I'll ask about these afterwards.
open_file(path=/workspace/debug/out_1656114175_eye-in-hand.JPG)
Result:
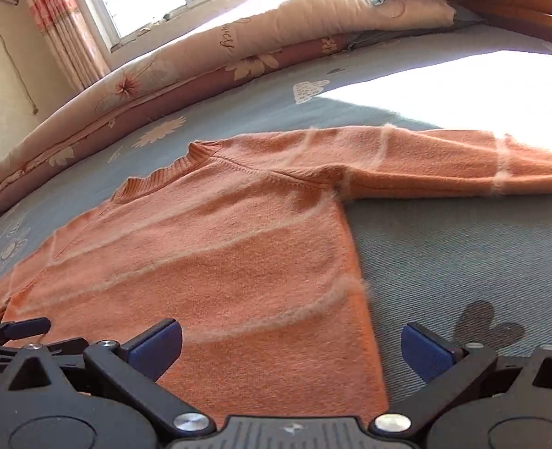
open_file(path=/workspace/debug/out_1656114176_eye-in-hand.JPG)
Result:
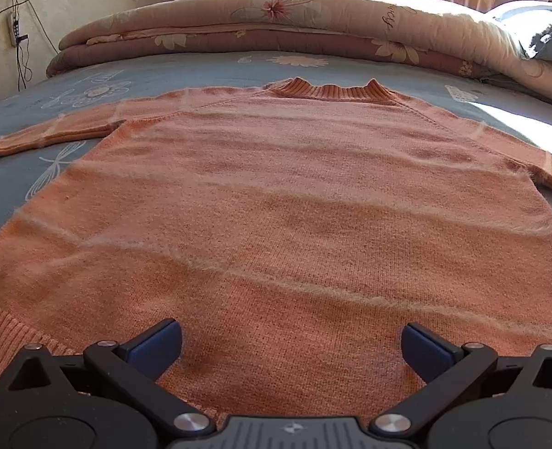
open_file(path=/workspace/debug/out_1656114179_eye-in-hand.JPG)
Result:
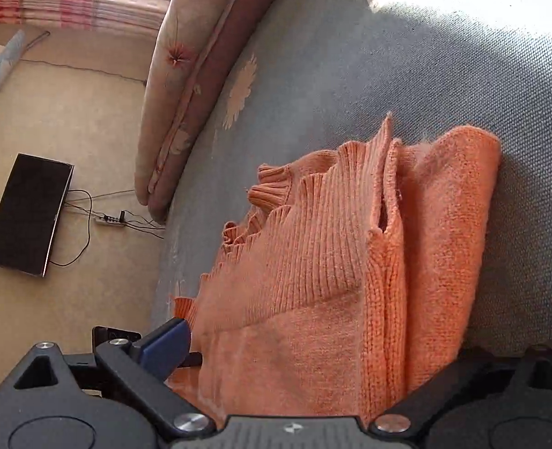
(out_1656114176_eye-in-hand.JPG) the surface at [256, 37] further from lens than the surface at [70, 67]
nope
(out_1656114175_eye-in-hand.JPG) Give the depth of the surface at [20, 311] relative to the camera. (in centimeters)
36.2 cm
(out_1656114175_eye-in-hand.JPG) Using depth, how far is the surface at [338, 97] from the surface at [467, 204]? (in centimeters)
33.3 cm
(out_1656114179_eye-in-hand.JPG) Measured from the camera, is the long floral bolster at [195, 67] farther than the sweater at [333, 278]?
yep
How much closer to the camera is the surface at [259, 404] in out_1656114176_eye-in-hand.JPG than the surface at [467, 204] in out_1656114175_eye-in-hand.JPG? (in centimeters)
9.1 cm
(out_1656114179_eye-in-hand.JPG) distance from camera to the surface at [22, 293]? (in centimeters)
161.4 cm
